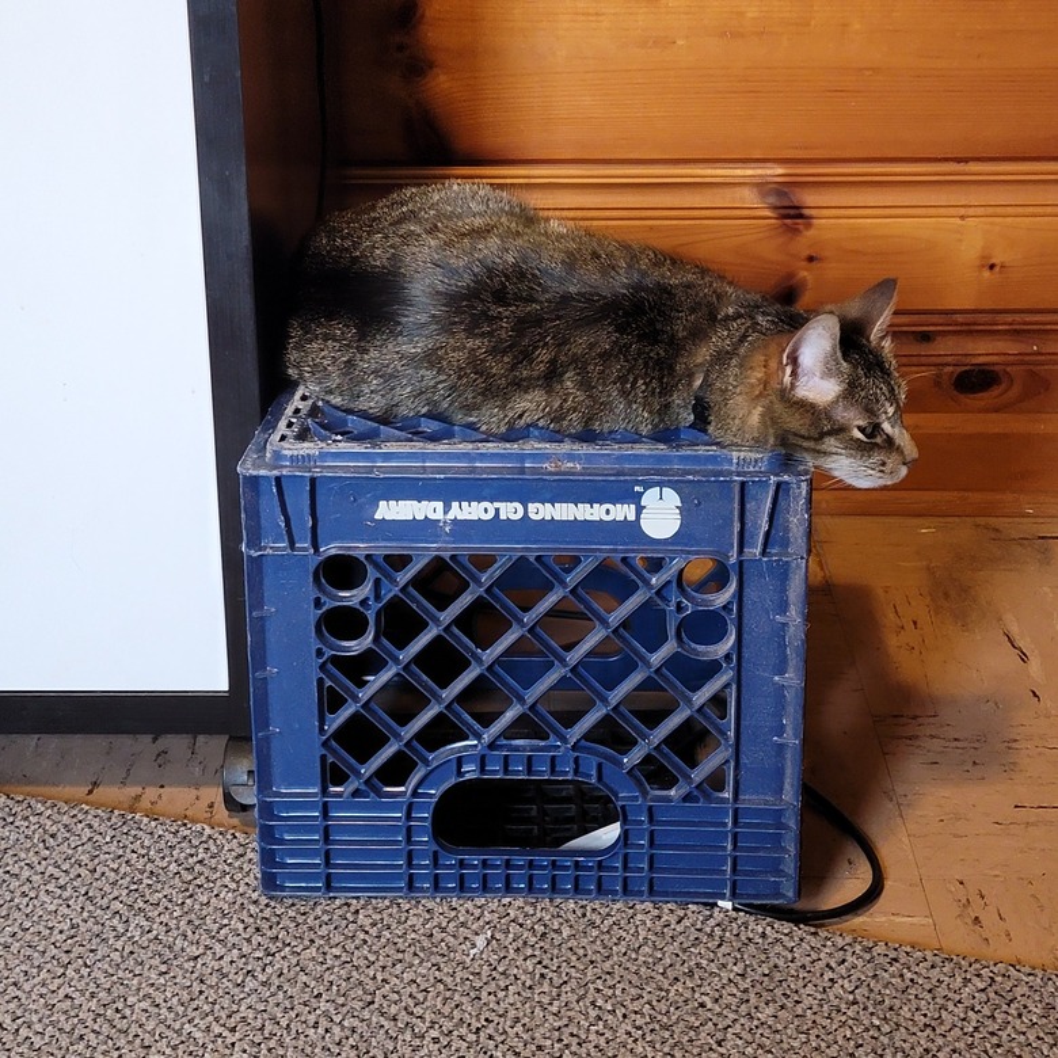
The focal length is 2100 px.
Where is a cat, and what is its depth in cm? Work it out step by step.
Position in the image: (583, 338)
Opposite edges: (301, 278), (904, 392)
Apparent size = √((904 - 301)² + (392 - 278)²) = 614 px
True size ≈ 37.4 cm
Distance = focal length · true size / apparent size = 2100 · 37.4 / 614 = 127.9 cm
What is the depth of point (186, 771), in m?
1.406
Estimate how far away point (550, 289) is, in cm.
128.9
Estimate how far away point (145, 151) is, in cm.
119.8
